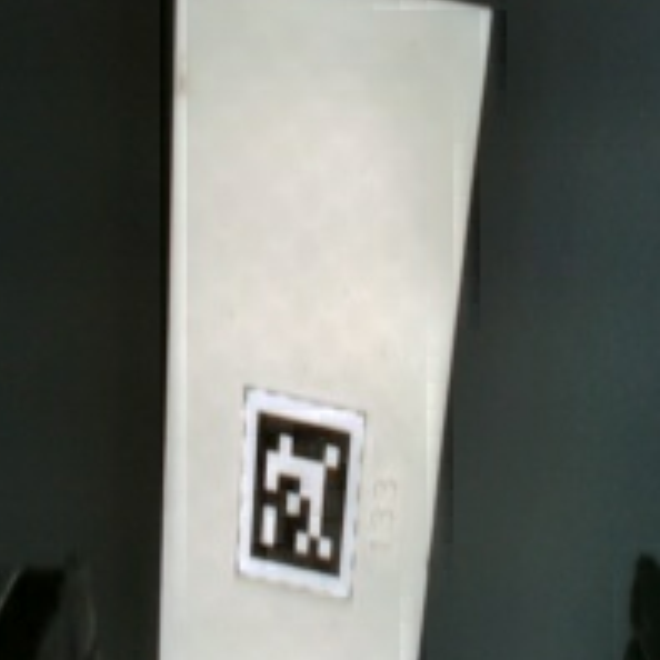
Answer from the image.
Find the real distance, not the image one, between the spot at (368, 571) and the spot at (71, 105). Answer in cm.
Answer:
Roughly 9.8 centimeters in a straight line.
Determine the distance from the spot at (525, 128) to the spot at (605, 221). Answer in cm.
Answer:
Best guess: 2.5 centimeters.
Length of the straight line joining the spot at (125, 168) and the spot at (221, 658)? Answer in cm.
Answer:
Roughly 7.3 centimeters.
